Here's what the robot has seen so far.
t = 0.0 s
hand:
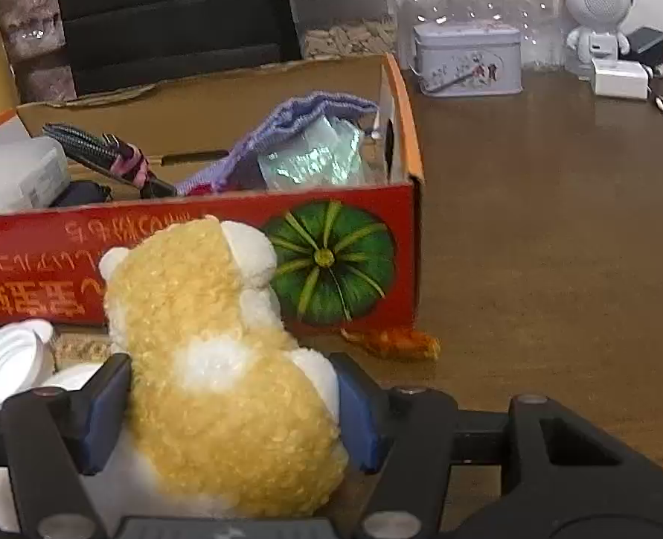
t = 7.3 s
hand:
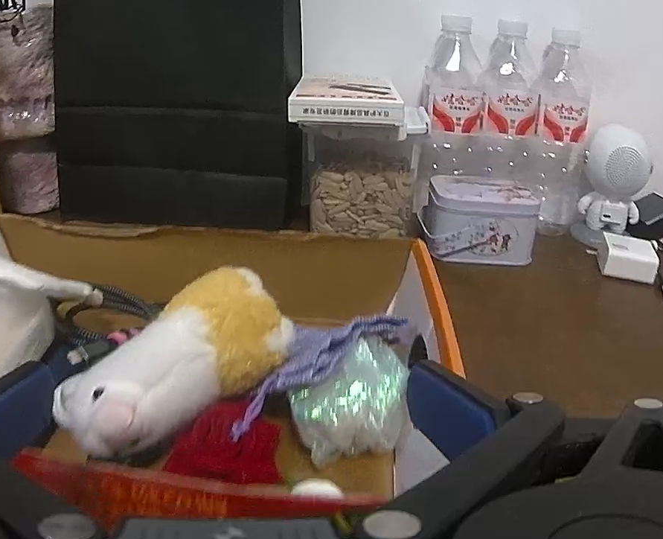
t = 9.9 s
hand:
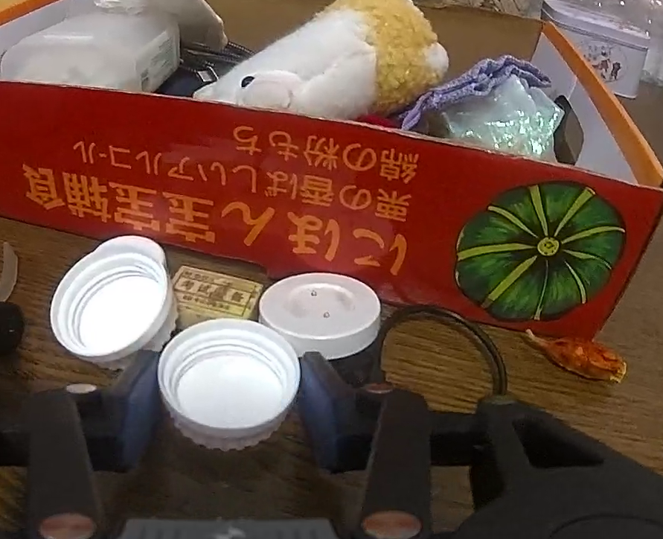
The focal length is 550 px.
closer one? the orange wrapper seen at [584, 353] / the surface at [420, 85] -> The orange wrapper seen at [584, 353] is nearer the lens.
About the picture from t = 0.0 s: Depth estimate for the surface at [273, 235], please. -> I'd say 21.5 cm.
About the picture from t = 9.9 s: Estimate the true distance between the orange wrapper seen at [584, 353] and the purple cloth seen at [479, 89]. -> They're about 12.8 cm apart.
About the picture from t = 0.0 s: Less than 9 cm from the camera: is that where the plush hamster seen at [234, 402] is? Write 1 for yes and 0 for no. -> 0
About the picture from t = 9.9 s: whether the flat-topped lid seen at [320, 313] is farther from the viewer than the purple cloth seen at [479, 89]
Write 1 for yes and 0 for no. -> 0
